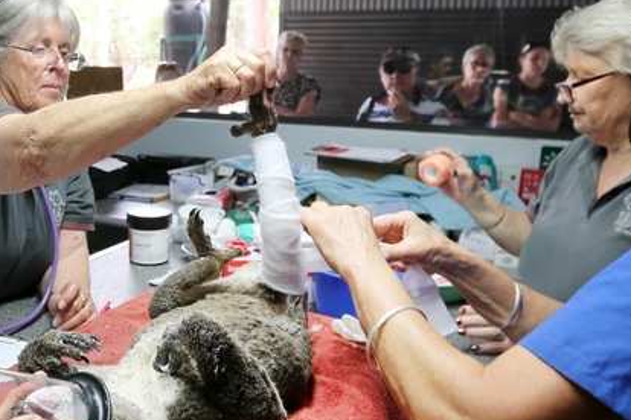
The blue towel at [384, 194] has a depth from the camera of 1.89 metres.
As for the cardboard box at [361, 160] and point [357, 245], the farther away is the cardboard box at [361, 160].
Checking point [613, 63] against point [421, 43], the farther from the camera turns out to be point [421, 43].
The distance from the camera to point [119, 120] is 1.03 metres.
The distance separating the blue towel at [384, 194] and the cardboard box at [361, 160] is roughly 0.28 metres.
